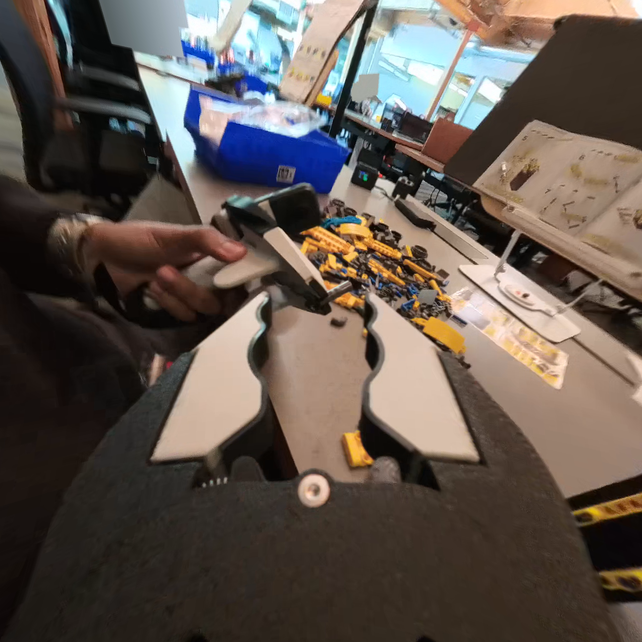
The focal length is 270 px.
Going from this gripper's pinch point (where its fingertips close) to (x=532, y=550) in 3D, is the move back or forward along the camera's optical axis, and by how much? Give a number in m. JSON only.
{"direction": "back", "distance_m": 0.105}

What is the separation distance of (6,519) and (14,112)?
2.99 meters

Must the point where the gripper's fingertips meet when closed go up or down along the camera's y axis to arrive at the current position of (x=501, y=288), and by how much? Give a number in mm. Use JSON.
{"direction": "up", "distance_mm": 53}

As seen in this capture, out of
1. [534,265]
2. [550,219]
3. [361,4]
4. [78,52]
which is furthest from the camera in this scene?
[534,265]

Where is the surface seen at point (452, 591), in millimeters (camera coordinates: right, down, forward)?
(20, 41, 41)

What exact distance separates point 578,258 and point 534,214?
0.09 m

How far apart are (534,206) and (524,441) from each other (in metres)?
0.53

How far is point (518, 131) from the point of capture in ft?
1.55

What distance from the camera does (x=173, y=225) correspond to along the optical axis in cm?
21.2

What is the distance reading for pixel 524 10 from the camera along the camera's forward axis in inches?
180.15

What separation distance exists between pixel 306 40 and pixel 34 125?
43.43 inches

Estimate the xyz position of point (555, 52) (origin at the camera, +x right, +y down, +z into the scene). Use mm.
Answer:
(394, -452, 453)

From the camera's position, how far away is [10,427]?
14.0 centimetres

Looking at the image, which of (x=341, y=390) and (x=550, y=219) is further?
(x=550, y=219)

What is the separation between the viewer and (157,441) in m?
0.07

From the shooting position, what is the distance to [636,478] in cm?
17.3

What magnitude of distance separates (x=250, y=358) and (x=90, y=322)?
0.26 metres

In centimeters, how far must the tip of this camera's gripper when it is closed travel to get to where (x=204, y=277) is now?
11.6

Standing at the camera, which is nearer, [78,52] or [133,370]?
[133,370]

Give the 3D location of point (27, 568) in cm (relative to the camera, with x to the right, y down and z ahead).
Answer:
(-13.5, 11.4, 12.4)

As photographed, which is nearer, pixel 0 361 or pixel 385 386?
pixel 385 386

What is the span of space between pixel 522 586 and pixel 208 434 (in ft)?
0.21

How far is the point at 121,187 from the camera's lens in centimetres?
96.0

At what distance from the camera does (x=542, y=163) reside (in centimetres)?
44.3

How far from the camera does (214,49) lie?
1863mm

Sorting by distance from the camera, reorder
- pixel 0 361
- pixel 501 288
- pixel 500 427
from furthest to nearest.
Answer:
pixel 501 288
pixel 0 361
pixel 500 427

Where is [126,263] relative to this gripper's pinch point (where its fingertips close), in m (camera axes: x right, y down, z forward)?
(-0.154, -0.031, 0.060)
